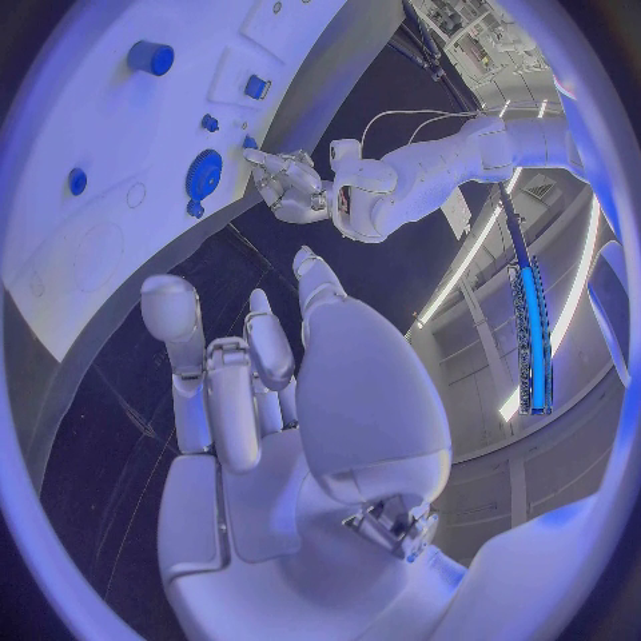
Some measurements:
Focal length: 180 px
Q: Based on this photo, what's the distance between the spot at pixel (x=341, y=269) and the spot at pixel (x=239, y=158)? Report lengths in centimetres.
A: 81.7 centimetres or so.
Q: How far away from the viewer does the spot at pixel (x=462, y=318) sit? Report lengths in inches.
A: It's roughly 85.5 inches from the lens.
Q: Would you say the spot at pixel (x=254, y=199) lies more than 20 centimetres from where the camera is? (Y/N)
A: Y
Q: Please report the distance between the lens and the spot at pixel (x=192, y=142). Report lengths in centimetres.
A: Around 13.7 centimetres.
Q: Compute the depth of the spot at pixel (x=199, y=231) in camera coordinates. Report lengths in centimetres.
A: Somewhere near 27.4 centimetres.
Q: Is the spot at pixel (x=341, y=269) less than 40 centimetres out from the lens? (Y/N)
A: N
